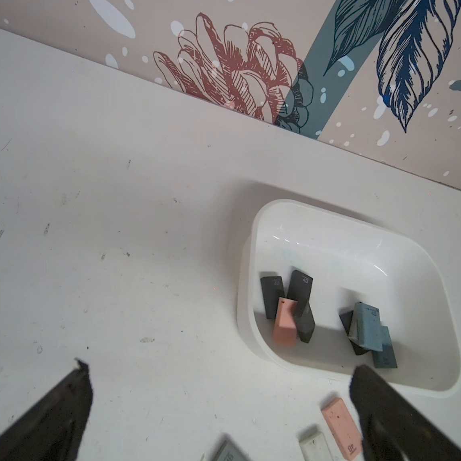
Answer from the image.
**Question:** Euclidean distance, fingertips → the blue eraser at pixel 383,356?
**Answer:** 31.0 centimeters

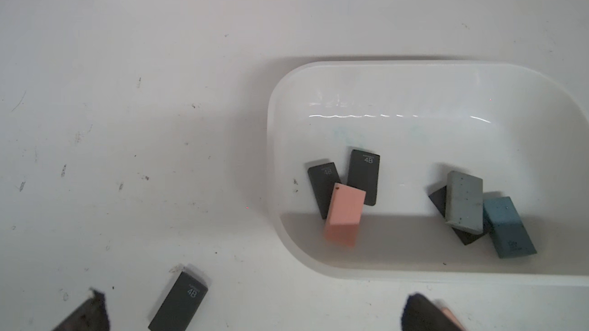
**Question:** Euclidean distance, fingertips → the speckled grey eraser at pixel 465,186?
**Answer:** 24.2 centimeters

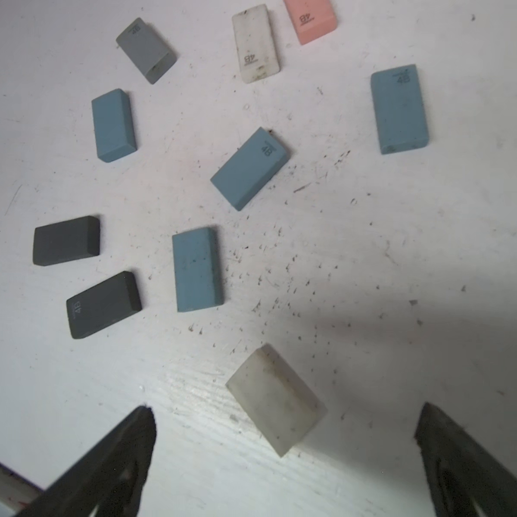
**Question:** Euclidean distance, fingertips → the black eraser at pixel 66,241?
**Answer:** 18.5 centimeters

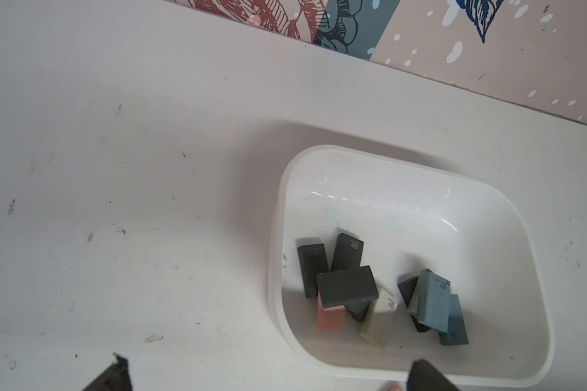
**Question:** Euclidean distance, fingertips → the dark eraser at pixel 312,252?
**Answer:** 17.7 centimeters

